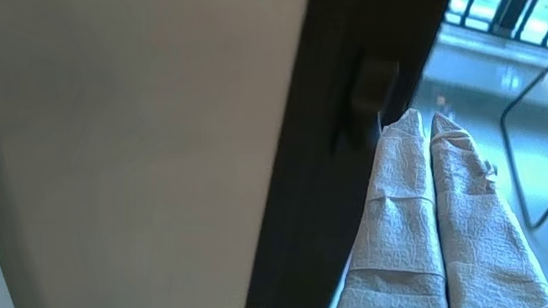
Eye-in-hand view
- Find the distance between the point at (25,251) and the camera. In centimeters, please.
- Roughly 50.9 cm.
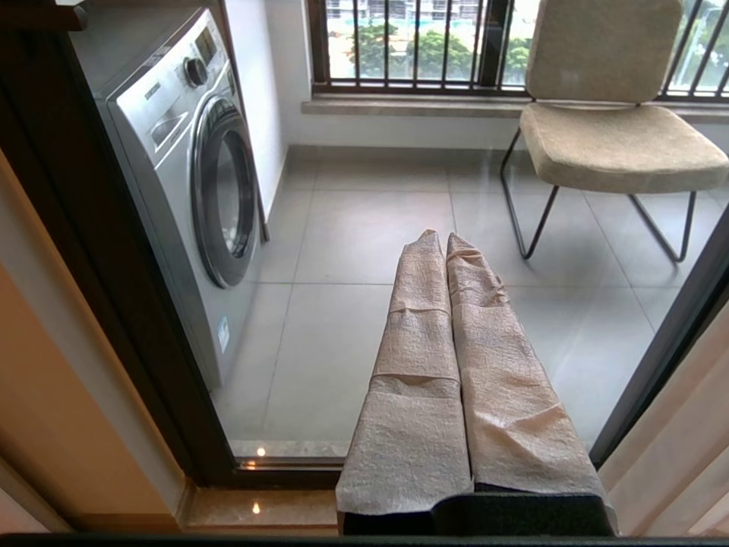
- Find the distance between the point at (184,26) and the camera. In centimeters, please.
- Roughly 106.3 cm.
